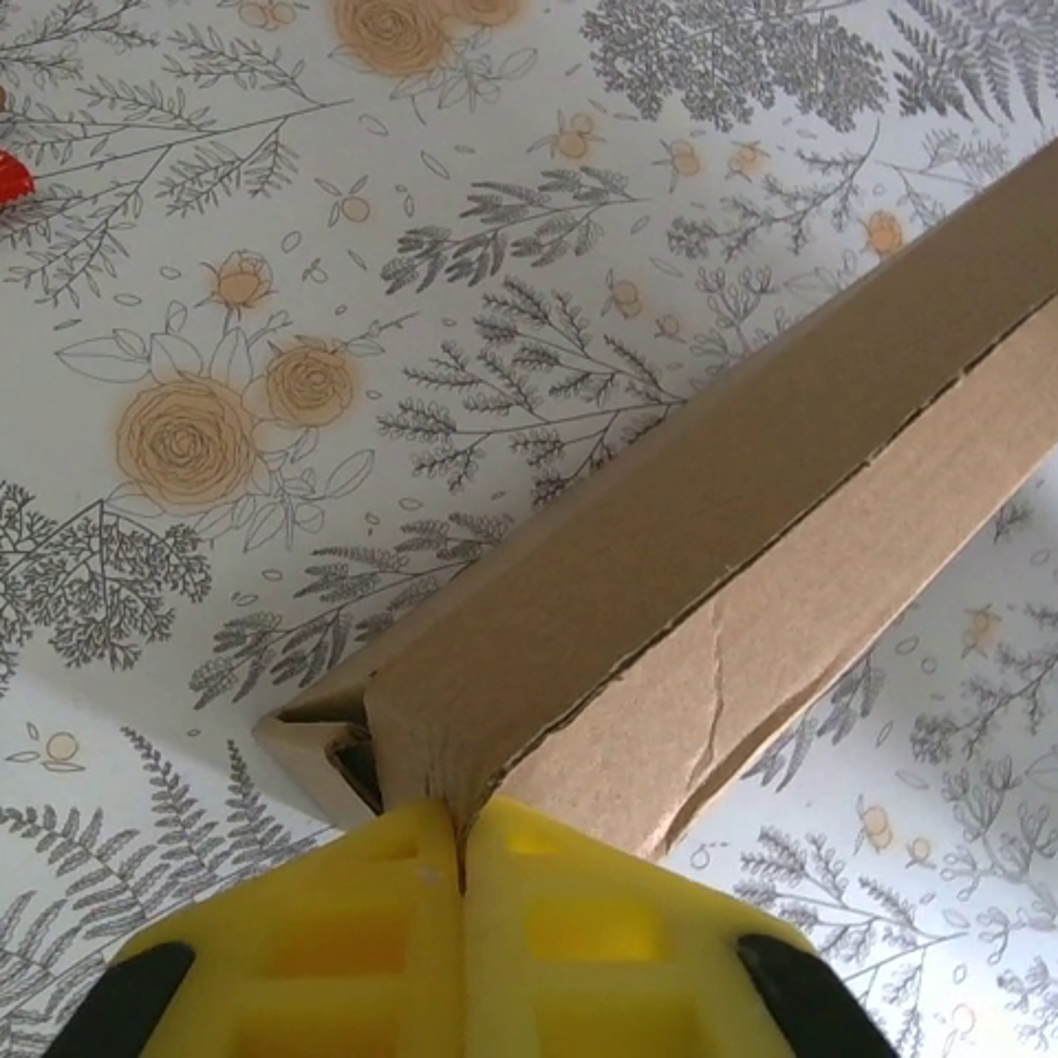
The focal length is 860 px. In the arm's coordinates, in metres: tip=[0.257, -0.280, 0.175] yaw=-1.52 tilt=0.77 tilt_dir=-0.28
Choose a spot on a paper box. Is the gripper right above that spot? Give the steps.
Paper box: at (799, 596)
Where the gripper would land: (295, 798)
Gap right in the image ~ 0.057 m
Gap up in the image ~ 0.032 m
Image right, in the arm's axes = (cos(yaw), sin(yaw)) = (cos(-1.52), sin(-1.52)) = (0.051, -0.999)
Image up, in the arm's axes = (-sin(yaw), cos(yaw)) = (0.999, 0.051)
Move = gap right * image right + gap up * image up = 0.057 * (0.051, -0.999) + 0.032 * (0.999, 0.051) = (0.035, -0.055) m
New position = tip + move = (0.257, -0.280) + (0.035, -0.055) = (0.292, -0.335) m
Distance to move = sqrt(0.035**2 + (-0.055)**2) = 0.065 m
Lined up (within 0.02 m)? 0.065 >= 0.02, so no
